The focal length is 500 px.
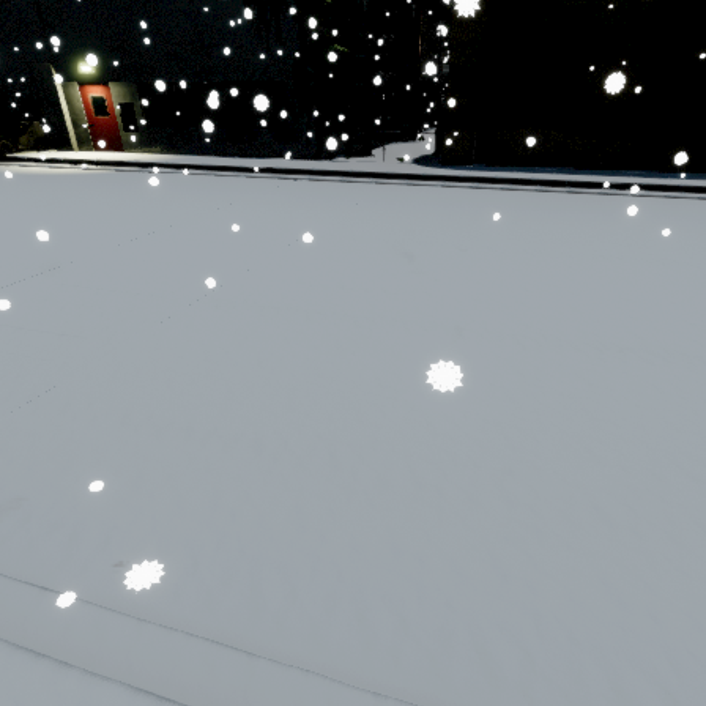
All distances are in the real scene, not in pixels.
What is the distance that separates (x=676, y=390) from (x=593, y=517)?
218cm

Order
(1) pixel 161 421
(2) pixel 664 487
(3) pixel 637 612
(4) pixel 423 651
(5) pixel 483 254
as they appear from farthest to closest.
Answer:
1. (5) pixel 483 254
2. (1) pixel 161 421
3. (2) pixel 664 487
4. (3) pixel 637 612
5. (4) pixel 423 651

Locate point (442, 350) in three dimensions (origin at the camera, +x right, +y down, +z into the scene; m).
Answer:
(0.97, -0.01, 5.51)

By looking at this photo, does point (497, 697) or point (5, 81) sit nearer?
point (497, 697)

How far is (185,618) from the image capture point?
8.60 feet

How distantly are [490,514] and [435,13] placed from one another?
37165mm

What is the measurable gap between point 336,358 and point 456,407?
4.85 ft

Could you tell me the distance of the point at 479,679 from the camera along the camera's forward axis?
2.29 m

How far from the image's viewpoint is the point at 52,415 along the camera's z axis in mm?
4448

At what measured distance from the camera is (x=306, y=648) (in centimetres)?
246

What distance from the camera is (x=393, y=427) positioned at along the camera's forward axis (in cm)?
421

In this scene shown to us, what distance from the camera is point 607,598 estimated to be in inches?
106

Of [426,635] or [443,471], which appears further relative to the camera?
[443,471]

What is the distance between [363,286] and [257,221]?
15.8 feet

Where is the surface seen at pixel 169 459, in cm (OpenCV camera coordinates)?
(-142, 83, 386)

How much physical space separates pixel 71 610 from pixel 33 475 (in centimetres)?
149

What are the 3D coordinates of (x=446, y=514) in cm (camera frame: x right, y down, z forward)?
(63, 109, 328)

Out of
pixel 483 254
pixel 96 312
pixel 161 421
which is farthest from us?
pixel 483 254

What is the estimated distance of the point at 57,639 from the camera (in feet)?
8.01

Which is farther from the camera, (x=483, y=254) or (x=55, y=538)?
(x=483, y=254)

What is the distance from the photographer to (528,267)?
8.20 m

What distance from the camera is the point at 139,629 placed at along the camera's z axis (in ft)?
8.16

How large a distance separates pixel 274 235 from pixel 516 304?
17.3ft
